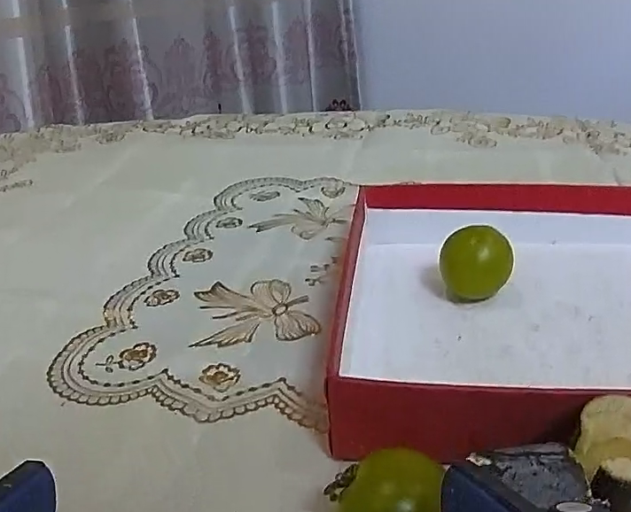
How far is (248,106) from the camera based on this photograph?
4.198 ft

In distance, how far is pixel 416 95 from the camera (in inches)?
53.98

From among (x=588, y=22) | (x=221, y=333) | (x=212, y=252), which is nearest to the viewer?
(x=221, y=333)

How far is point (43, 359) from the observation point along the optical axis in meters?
0.28

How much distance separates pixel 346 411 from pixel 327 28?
4.190 feet

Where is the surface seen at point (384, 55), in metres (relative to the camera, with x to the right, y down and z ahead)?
(0.151, -0.428, 1.368)

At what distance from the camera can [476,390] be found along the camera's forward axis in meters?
0.20

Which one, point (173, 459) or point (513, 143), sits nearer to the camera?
point (173, 459)

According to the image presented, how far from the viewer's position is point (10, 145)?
0.67 meters

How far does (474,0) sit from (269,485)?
123.1 cm

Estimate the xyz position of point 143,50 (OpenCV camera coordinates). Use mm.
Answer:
(-270, -336, 1008)

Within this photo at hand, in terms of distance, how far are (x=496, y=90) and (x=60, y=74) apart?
0.83 m

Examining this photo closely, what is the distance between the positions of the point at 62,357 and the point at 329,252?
0.515ft

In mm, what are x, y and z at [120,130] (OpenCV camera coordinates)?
(-215, -142, 708)

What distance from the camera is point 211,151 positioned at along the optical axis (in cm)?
57.7

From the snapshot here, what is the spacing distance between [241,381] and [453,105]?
118.6cm

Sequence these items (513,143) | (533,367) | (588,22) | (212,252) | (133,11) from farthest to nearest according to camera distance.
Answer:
(588,22)
(133,11)
(513,143)
(212,252)
(533,367)

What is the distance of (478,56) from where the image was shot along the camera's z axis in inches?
50.30

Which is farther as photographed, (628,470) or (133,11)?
(133,11)

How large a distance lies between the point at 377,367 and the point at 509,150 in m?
0.34

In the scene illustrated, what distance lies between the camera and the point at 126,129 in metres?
0.70

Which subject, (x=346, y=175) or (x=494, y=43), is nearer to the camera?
(x=346, y=175)

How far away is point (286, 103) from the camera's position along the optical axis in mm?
1343
